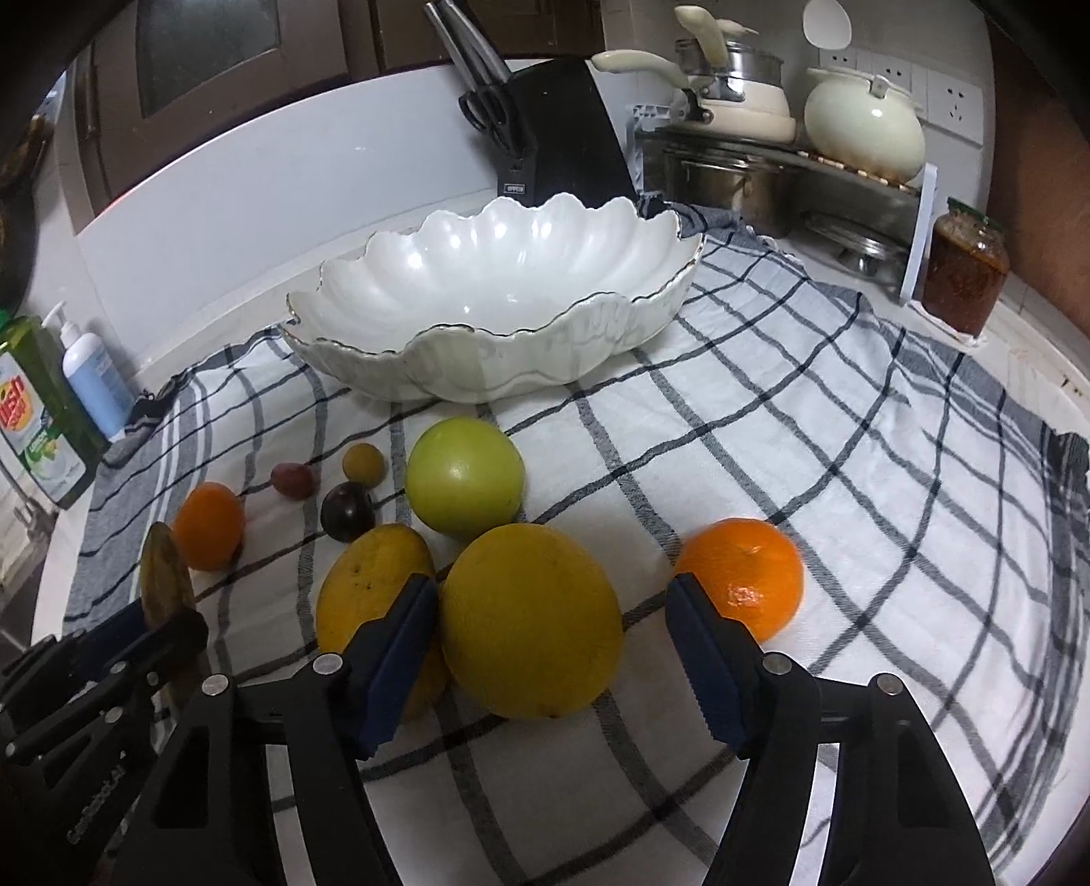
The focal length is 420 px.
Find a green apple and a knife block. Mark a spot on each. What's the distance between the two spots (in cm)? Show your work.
Green apple: pixel (465, 476), depth ≈ 15.0 cm
Knife block: pixel (552, 137), depth ≈ 33.9 cm
Offset across the image ≈ 34.9 cm
Depth offset = 33.9 - 15.0 = 18.9 cm
Total distance = sqrt(offset across the image^2 + depth offset^2) = sqrt(34.9^2 + 18.9^2) = 39.7 cm
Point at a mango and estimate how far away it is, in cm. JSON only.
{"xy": [370, 578], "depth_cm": 12.9}
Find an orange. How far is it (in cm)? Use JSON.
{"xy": [742, 578], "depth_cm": 11.6}
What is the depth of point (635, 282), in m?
0.29
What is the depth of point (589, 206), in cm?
41.7
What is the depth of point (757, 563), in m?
0.12
